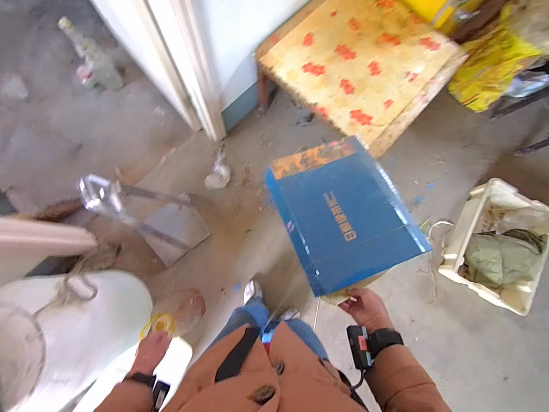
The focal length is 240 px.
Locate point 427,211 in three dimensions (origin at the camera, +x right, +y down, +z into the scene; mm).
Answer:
(872, 32, 1346)

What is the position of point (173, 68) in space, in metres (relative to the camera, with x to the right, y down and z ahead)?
(-0.392, -0.535, 0.918)

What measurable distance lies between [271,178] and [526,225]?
147.7 cm

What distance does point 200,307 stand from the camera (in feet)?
3.405

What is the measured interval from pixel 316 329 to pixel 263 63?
4.106ft

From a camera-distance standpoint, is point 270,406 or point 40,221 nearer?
point 270,406

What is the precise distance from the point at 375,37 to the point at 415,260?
1129mm

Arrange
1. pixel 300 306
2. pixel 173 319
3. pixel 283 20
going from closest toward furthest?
pixel 173 319 < pixel 283 20 < pixel 300 306

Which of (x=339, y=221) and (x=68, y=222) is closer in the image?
(x=339, y=221)

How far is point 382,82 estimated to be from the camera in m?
0.979

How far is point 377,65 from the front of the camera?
1025 millimetres

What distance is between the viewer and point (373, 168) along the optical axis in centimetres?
62.5

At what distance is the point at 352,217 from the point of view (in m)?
0.576

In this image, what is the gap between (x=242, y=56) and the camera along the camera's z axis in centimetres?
100.0

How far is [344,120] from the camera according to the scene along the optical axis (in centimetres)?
94.3

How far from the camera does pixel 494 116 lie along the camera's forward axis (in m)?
1.472

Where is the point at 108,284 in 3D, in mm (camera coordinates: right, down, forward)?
(-548, 261, 778)

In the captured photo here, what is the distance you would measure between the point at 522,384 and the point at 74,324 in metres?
2.028

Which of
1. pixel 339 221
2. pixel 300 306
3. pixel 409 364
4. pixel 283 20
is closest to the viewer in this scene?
pixel 409 364

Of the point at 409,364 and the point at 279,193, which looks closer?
the point at 409,364

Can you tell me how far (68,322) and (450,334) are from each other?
1.664m

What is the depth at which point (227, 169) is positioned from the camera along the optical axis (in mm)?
1308

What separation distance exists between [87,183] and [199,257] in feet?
2.265
